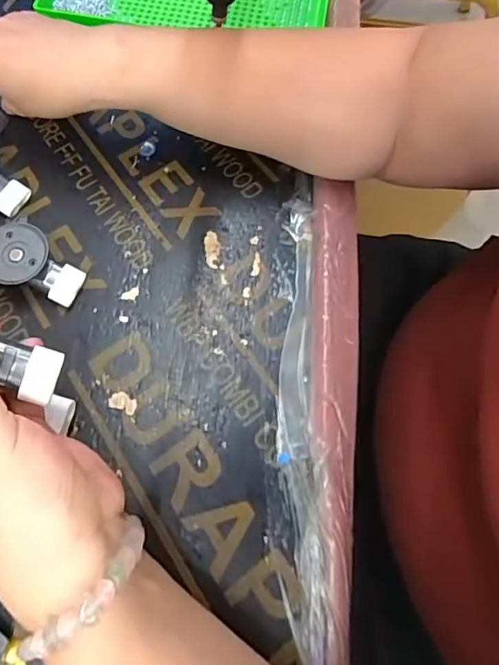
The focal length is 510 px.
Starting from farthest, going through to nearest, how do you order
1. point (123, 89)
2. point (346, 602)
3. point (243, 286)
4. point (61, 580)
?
point (243, 286), point (346, 602), point (123, 89), point (61, 580)

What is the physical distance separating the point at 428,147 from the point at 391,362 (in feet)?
0.53

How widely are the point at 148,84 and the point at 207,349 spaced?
0.17 metres

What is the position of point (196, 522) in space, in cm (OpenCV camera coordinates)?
(-3.4, 9.8, 32.0)

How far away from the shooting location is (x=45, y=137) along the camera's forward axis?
0.37 m

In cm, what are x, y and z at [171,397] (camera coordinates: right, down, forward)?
(-5.1, 3.5, 33.3)

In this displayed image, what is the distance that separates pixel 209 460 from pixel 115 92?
0.755 ft

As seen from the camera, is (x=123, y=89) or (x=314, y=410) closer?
(x=123, y=89)

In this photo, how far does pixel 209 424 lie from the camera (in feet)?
1.09

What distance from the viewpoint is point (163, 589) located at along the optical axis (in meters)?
0.24

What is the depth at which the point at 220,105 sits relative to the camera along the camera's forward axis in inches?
12.34

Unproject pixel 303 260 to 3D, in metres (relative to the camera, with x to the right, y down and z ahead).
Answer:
(0.035, -0.054, 0.367)

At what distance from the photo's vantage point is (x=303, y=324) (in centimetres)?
35.7

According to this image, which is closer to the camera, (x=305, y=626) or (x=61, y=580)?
(x=61, y=580)

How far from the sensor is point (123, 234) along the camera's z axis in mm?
356

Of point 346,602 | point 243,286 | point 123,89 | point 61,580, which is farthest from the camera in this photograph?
point 243,286

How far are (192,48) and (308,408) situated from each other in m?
0.23

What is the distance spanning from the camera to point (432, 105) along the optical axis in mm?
312

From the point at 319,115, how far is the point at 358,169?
52mm

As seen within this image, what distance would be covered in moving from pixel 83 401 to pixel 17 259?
0.326 ft

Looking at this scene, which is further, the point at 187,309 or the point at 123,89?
the point at 187,309

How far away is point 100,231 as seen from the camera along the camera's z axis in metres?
0.35

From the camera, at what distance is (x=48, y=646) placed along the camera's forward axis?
20.9 cm
